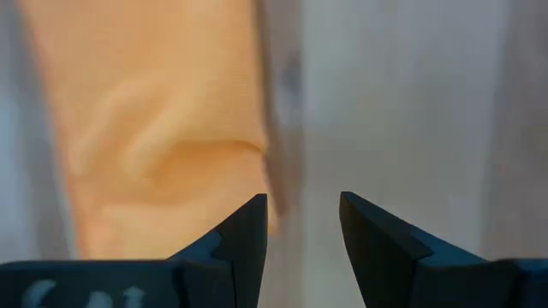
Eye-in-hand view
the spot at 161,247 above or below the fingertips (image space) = Below
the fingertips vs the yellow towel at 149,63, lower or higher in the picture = Lower
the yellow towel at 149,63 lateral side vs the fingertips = Left
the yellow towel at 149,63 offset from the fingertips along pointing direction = 7.4 cm
